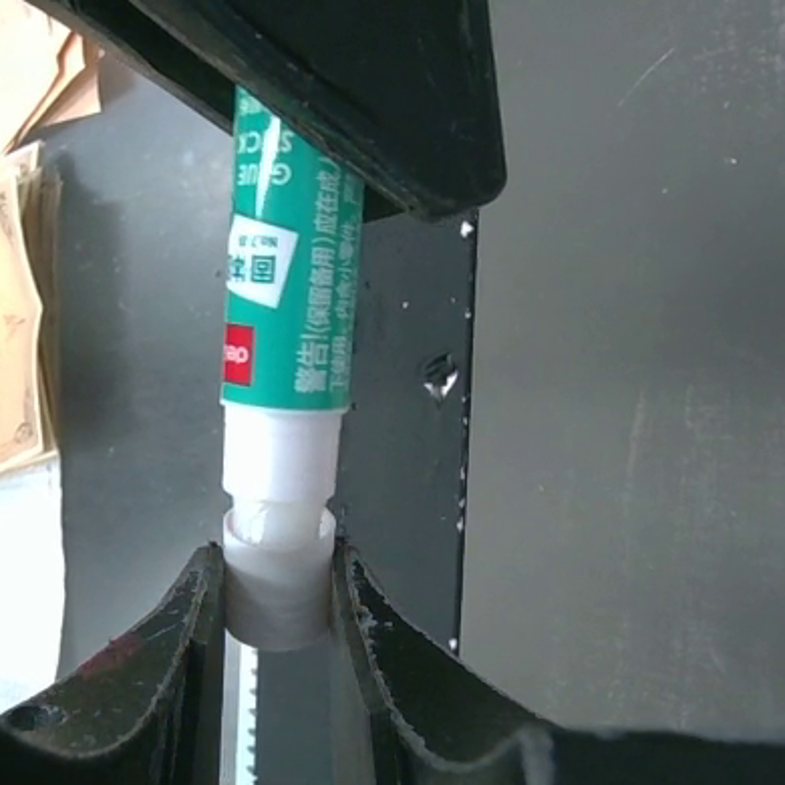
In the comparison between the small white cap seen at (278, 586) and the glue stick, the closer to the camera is the glue stick.
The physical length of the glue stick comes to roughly 0.083m.
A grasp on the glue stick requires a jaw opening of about 0.019m.
